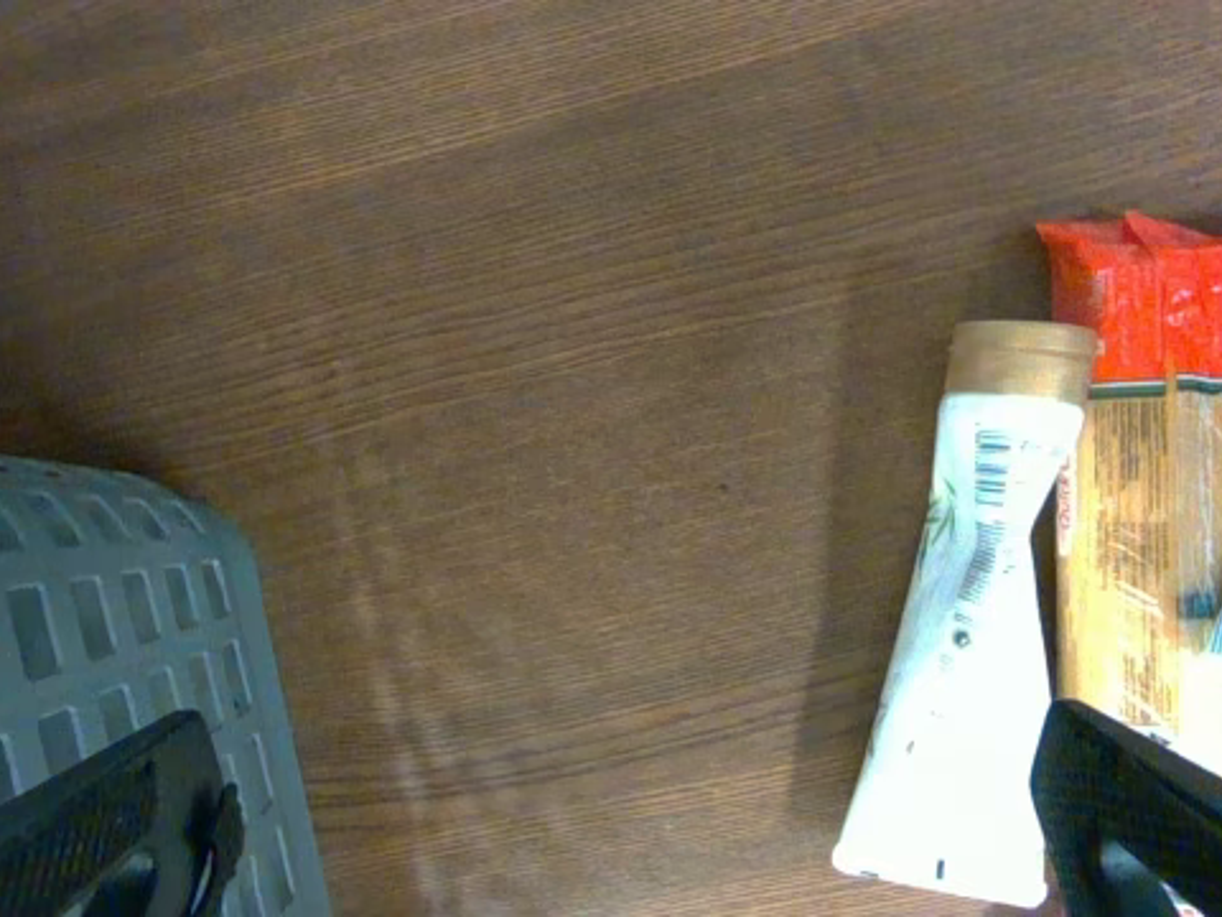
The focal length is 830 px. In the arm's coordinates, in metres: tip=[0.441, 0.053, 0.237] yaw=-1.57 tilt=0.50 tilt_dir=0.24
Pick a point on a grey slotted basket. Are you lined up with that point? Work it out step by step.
Grey slotted basket: at (36, 589)
Spot straight below the gripper: (706, 559)
Gap right in the picture: about -0.174 m
Gap up in the picture: about 0.001 m
Picture right, in the arm's axes = (cos(yaw), sin(yaw)) = (cos(-1.57), sin(-1.57)) = (0.001, -1.000)
Picture up, in the arm's axes = (-sin(yaw), cos(yaw)) = (1.000, 0.001)
Move = gap right * picture right + gap up * picture up = -0.174 * (0.001, -1.000) + 0.001 * (1.000, 0.001) = (0.001, 0.174) m
Goal = tip + move = (0.441, 0.053) + (0.001, 0.174) = (0.442, 0.227) m
Distance to move = sqrt(0.001^2 + 0.174^2) = 0.174 m
Lined up (within 0.02 m)? 0.174 >= 0.02, so no
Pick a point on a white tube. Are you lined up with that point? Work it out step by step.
White tube: at (943, 831)
Spot straight below the gripper: (706, 559)
Gap right in the picture: about 0.091 m
Gap up in the picture: about -0.098 m
Picture right, in the arm's axes = (cos(yaw), sin(yaw)) = (cos(-1.57), sin(-1.57)) = (0.001, -1.000)
Picture up, in the arm's axes = (-sin(yaw), cos(yaw)) = (1.000, 0.001)
Move = gap right * picture right + gap up * picture up = 0.091 * (0.001, -1.000) + (-0.098) * (1.000, 0.001) = (-0.098, -0.091) m
Goal = tip + move = (0.441, 0.053) + (-0.098, -0.091) = (0.343, -0.038) m
Distance to move = sqrt((-0.098)^2 + (-0.091)^2) = 0.134 m
Lined up (within 0.02 m)? 0.134 >= 0.02, so no
